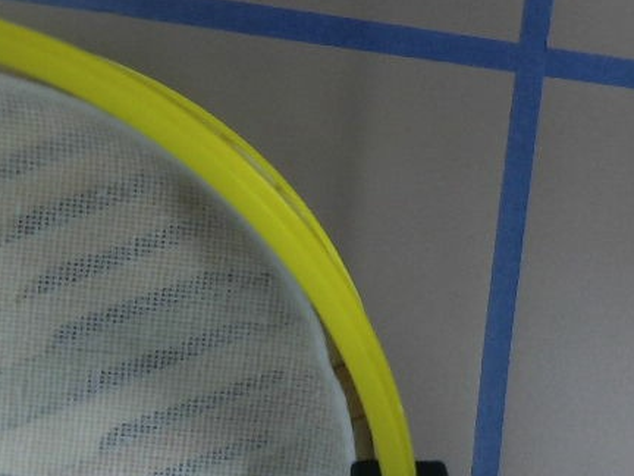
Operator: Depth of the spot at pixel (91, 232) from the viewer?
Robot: 6.8 in
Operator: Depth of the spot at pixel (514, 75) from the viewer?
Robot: 9.0 in
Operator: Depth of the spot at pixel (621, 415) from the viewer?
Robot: 9.4 in
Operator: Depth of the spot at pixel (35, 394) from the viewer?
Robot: 7.1 in
